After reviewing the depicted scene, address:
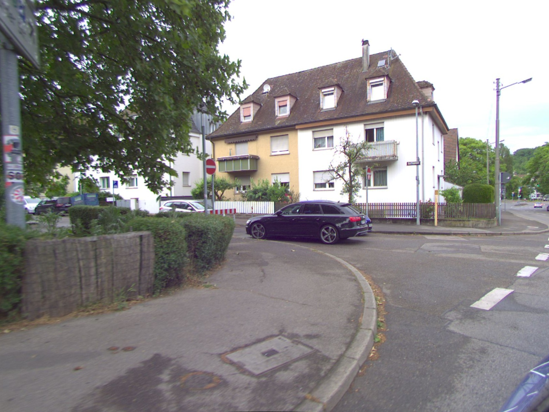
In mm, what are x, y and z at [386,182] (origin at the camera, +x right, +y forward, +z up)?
(7472, 22936, 1509)

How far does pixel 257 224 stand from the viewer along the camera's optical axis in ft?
43.9

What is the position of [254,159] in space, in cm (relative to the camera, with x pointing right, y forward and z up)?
(-165, 2719, 355)

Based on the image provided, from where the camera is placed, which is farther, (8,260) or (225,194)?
(225,194)

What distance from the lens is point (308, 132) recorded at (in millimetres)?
25172

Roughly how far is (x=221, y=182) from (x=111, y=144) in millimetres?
16893

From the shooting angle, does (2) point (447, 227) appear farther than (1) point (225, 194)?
No

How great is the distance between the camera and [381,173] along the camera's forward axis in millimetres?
23064

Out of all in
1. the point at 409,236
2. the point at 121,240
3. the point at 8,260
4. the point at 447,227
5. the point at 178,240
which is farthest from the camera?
the point at 447,227

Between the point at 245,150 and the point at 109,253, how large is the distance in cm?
2469

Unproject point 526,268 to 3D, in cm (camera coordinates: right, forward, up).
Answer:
(560, 770, -134)

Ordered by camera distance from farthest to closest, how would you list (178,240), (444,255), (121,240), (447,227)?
1. (447,227)
2. (444,255)
3. (178,240)
4. (121,240)

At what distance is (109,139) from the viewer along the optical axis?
8176 millimetres

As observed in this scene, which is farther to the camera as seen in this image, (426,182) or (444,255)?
(426,182)

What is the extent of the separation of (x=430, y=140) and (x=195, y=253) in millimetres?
19248

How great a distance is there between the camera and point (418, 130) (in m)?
21.4

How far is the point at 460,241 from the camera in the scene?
12.5 meters

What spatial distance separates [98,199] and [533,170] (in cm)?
8969

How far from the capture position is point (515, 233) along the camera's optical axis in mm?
15537

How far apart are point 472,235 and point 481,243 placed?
336 cm

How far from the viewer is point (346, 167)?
78.2 feet

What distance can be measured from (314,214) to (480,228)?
365 inches

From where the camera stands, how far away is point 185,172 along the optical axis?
34341 mm
